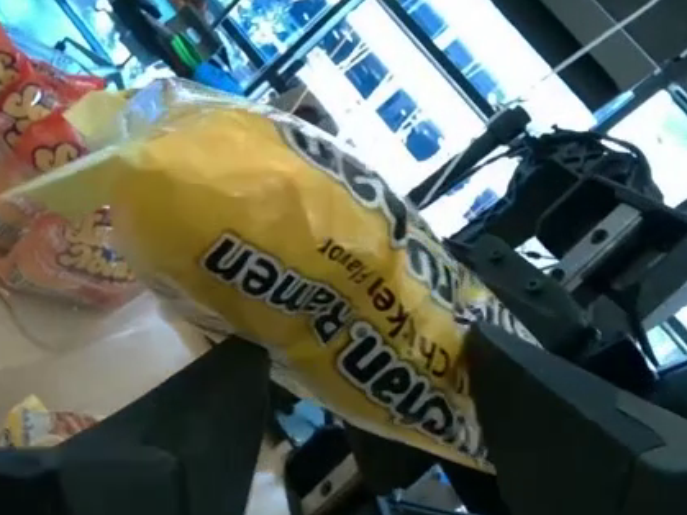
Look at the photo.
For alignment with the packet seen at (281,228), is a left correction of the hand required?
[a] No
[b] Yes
b
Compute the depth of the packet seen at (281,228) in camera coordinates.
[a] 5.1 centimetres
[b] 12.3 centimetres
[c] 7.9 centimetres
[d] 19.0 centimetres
c
